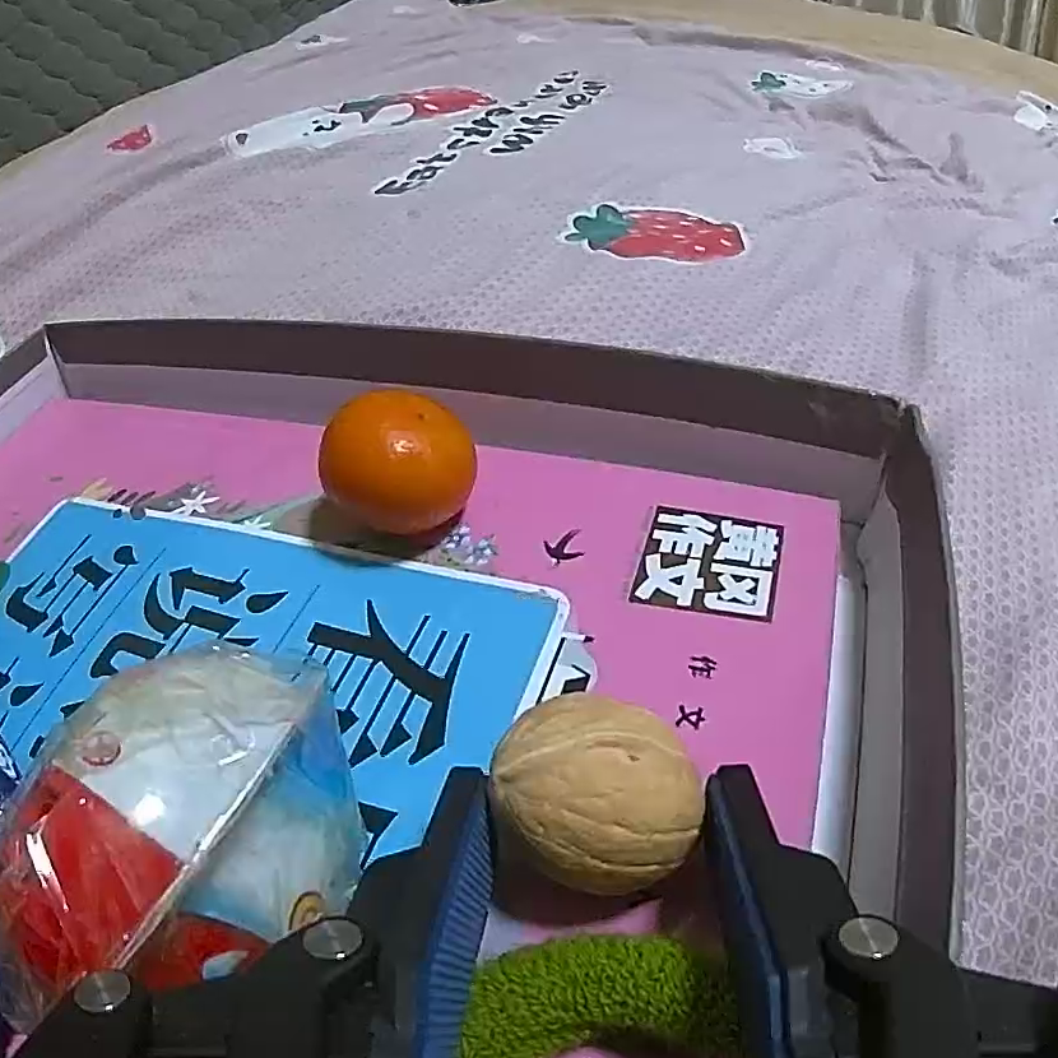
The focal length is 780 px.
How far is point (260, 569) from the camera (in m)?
0.18
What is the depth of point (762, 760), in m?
0.14
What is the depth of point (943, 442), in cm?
22.0
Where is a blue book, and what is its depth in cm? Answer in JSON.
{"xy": [309, 615], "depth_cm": 16.7}
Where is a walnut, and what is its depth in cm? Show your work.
Position in the image: (595, 812)
Edge pixels: (489, 771), (702, 822)
Size in pixels = √((702 - 489)² + (822 - 771)²) = 219 px
True size ≈ 3.0 cm
Depth = focal length × true size / size in pixels = 780 × 3.0 / 219 = 10.7 cm
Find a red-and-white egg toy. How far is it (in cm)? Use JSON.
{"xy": [168, 806], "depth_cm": 8.5}
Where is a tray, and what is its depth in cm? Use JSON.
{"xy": [487, 353], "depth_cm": 20.0}
